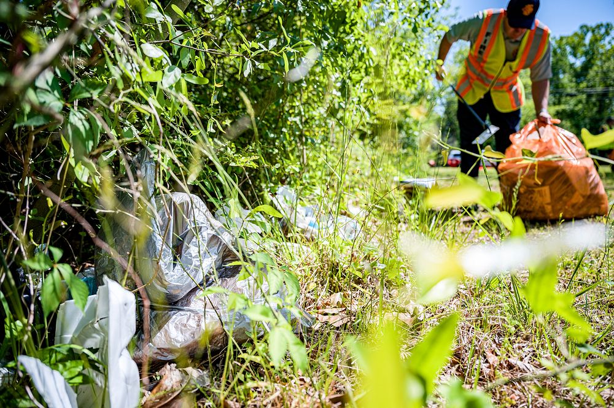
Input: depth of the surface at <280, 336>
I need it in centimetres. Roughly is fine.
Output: 95 cm
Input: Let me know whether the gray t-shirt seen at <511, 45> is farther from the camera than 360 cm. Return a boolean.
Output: false
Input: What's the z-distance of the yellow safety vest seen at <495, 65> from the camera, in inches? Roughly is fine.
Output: 105 in
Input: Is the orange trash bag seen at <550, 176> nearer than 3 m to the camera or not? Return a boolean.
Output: true
